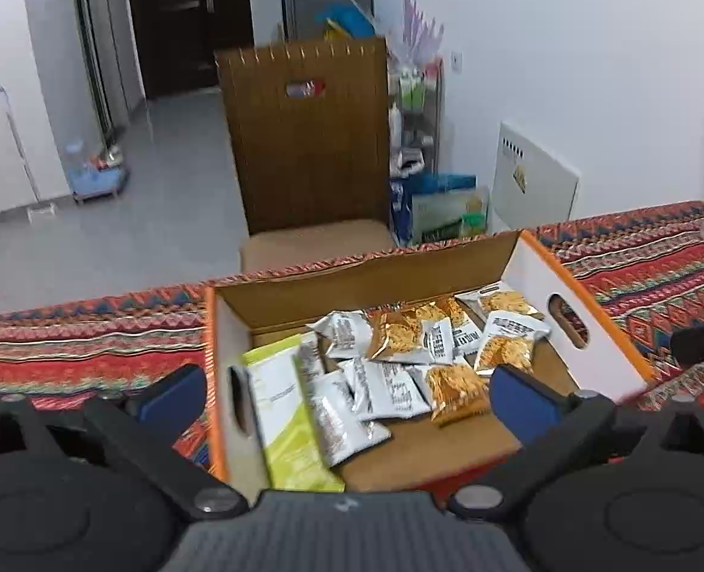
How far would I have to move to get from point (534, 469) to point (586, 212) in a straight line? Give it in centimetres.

about 119.3 centimeters

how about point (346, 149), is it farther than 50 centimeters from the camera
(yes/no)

yes

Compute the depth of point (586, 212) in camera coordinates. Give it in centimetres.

about 107.7 centimeters

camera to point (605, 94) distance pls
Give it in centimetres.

about 88.8 centimeters

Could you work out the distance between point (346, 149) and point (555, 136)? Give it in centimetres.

about 60.7 centimeters

